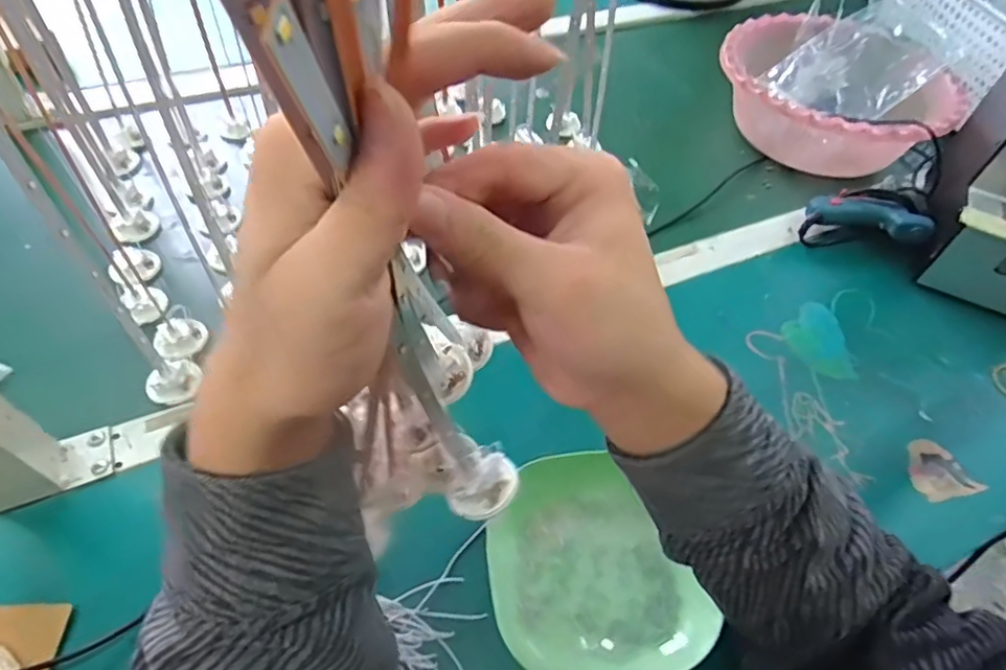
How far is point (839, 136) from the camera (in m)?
0.64
